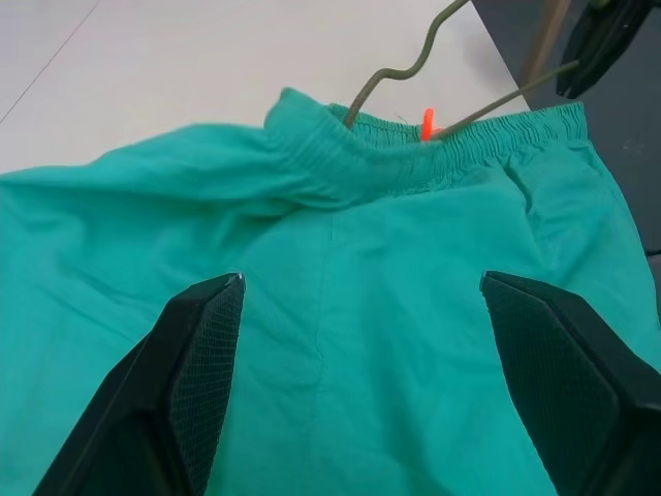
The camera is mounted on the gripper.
Where along the depth axis is point x=209, y=465, counting from the camera, in cm?
Answer: 7.5 cm
How far is it from point x=340, y=258 over to point x=209, y=465, in cm?
Answer: 10.1 cm
Along the viewing direction, how far away is point x=575, y=369, in cm?
Answer: 6.6 cm
